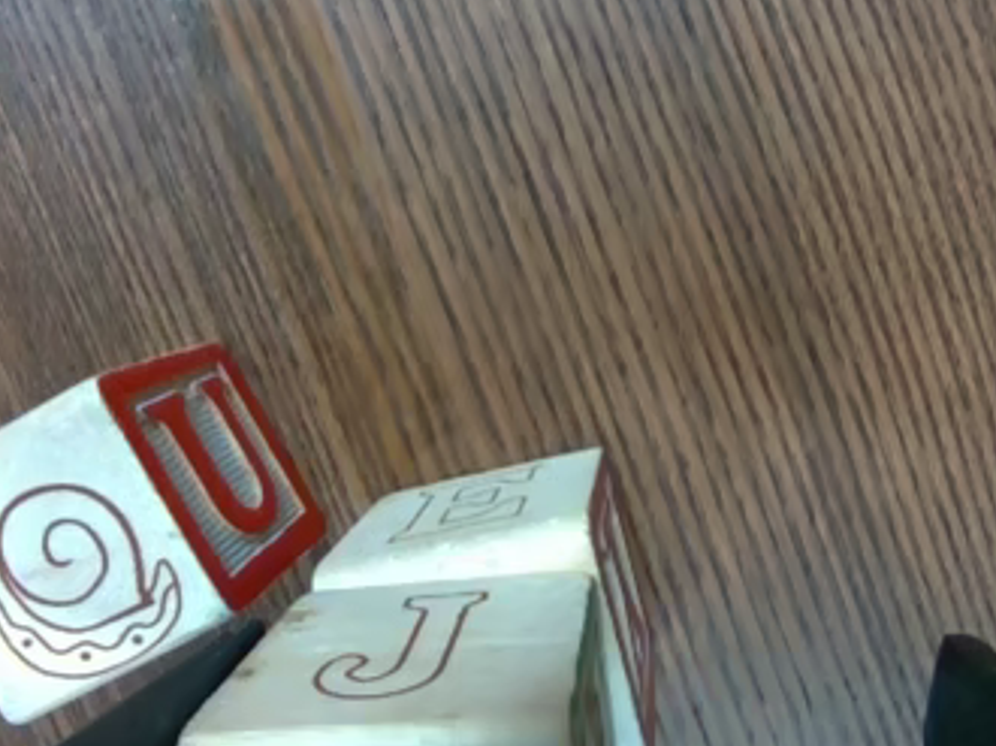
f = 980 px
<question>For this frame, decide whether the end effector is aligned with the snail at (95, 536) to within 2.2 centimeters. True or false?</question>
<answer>false</answer>
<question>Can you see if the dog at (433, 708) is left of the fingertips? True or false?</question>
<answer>true</answer>
